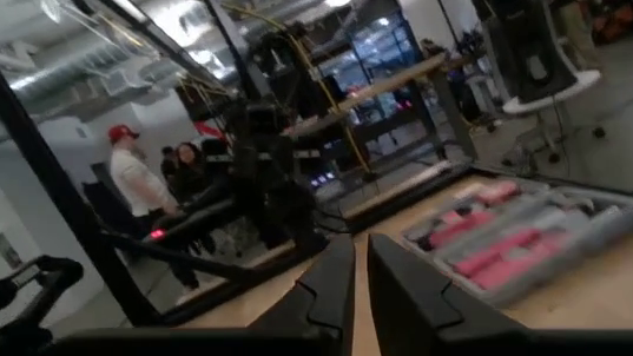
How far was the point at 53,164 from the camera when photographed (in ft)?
2.292

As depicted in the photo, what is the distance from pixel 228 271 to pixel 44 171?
0.379m

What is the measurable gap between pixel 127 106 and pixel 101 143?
609mm

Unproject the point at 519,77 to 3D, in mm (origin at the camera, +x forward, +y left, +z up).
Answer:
(1756, -945, 469)

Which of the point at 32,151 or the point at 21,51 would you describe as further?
the point at 21,51

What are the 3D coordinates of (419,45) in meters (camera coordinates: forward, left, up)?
(5.121, -1.381, 1.781)

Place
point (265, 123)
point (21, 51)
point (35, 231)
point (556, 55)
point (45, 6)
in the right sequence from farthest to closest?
1. point (35, 231)
2. point (21, 51)
3. point (45, 6)
4. point (556, 55)
5. point (265, 123)

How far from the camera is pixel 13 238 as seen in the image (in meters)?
4.980

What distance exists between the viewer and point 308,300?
66mm

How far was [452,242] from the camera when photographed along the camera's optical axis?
49.7cm

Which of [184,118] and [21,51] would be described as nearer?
[21,51]

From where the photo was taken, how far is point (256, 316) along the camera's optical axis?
24.91 inches

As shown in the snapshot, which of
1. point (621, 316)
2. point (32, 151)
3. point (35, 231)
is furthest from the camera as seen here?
point (35, 231)

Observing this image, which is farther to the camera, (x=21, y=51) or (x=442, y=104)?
(x=21, y=51)

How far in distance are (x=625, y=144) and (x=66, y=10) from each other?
499.5 centimetres

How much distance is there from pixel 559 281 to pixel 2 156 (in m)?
6.569

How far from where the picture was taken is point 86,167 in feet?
16.805

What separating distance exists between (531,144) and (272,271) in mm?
2981

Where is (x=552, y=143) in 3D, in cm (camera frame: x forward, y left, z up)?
(278.6, -175.2, 25.8)

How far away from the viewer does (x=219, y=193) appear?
1.246 metres

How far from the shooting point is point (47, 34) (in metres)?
4.113

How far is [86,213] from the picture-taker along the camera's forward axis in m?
0.712

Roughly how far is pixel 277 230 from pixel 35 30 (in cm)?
420.3
